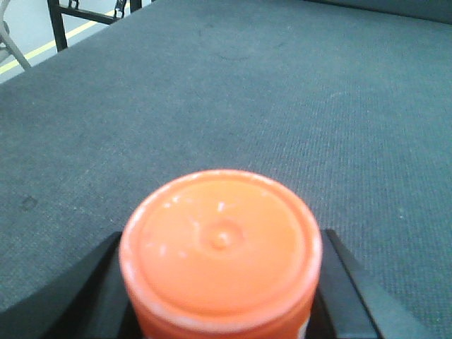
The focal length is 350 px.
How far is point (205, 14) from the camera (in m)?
0.437
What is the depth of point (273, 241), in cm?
8.0
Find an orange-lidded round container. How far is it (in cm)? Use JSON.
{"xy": [220, 248], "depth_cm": 7.9}
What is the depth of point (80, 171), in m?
0.204
